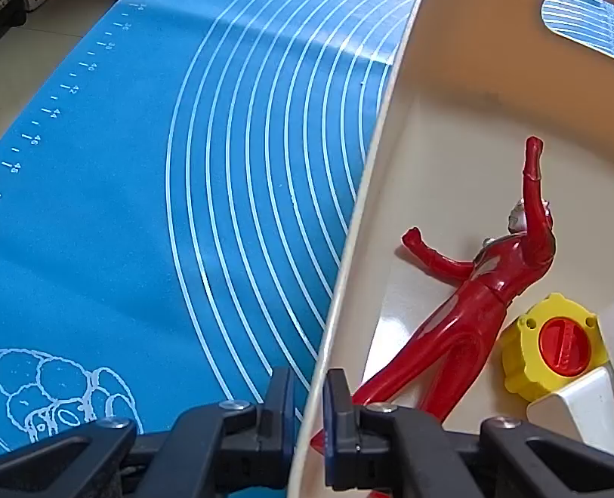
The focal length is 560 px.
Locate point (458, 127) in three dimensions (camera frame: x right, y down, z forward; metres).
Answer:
(0.085, -0.068, 0.302)

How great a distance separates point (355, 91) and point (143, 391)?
0.199 meters

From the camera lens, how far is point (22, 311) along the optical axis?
0.745 feet

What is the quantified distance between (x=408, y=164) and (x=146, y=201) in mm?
132

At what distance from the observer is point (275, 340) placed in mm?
234

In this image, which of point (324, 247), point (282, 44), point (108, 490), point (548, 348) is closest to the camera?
point (108, 490)

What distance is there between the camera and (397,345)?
234 mm

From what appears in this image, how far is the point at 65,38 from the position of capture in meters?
0.971

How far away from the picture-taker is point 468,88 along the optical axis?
30.4cm

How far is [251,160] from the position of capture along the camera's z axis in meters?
0.281

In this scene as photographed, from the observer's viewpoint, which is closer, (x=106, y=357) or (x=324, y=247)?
(x=106, y=357)

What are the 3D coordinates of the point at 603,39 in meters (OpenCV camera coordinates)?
(0.234, -0.165, 0.379)

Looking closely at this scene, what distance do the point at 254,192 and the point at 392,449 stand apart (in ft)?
0.630

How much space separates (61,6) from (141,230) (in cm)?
100.8

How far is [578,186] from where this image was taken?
292 mm

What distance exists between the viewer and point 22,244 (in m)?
0.243

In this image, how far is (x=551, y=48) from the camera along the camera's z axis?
275 millimetres

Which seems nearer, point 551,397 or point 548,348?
point 551,397

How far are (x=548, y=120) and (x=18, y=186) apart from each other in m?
0.297

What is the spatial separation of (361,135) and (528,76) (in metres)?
0.103

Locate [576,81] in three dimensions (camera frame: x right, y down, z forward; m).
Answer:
(0.153, -0.095, 0.284)

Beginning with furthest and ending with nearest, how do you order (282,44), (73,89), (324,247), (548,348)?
(282,44) → (73,89) → (324,247) → (548,348)

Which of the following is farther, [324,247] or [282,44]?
[282,44]
